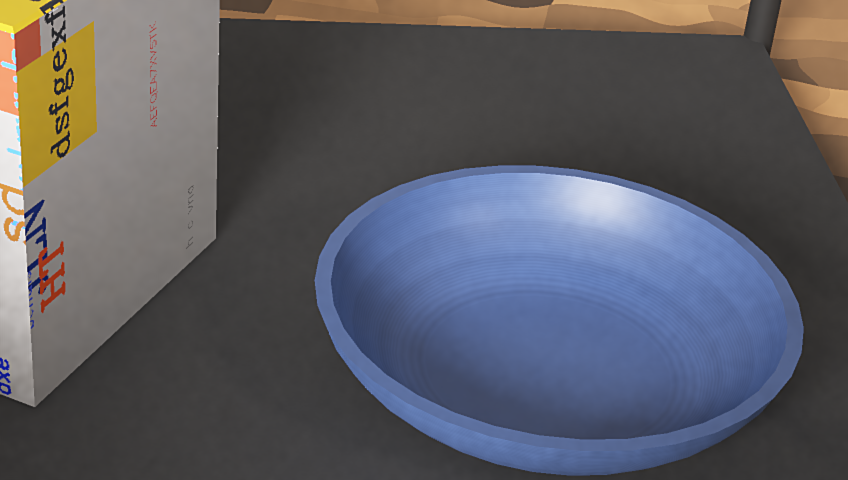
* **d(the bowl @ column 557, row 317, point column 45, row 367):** 102 mm.
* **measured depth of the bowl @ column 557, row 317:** 352 mm.
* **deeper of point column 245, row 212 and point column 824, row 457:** Point column 245, row 212.
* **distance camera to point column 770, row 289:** 337 mm.
